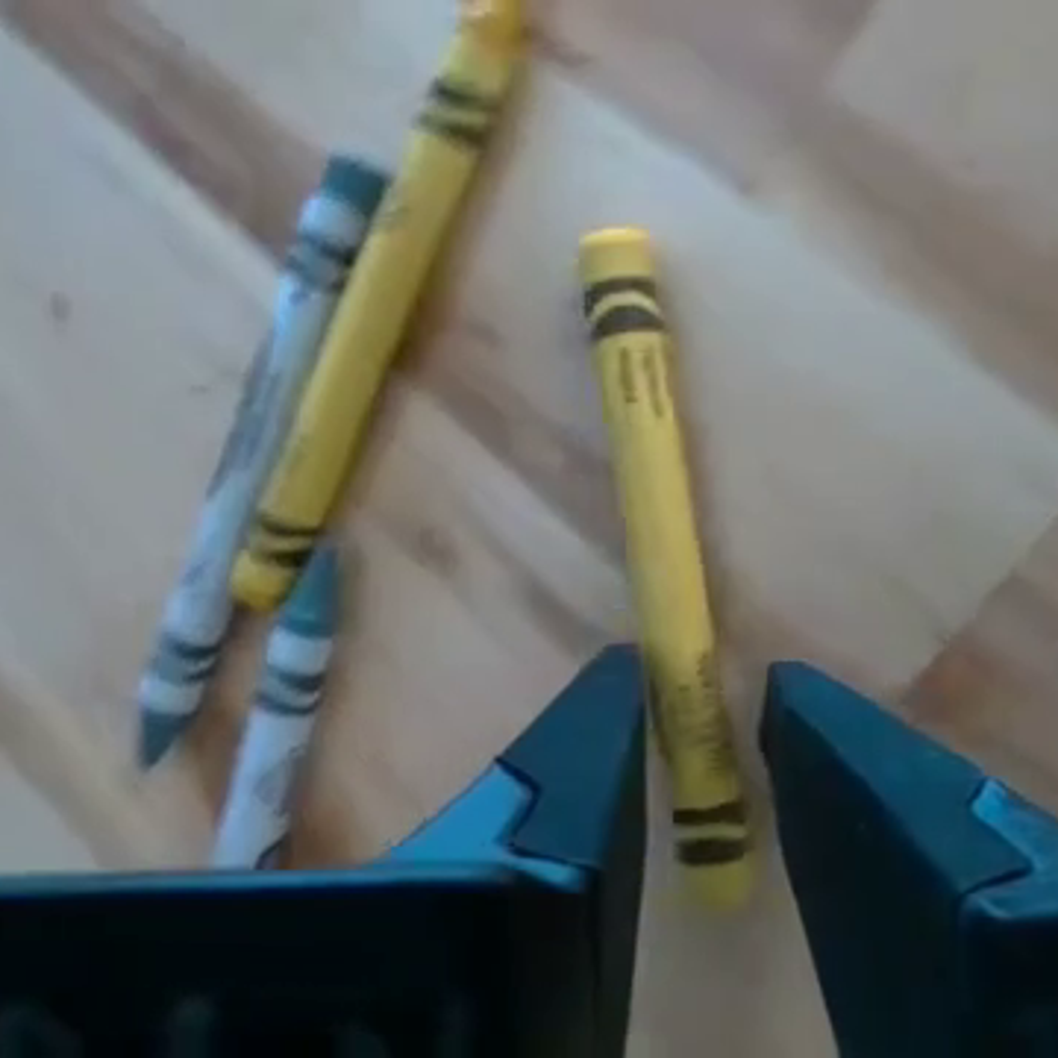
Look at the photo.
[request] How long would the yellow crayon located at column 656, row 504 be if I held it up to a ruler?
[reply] 7.6 centimetres
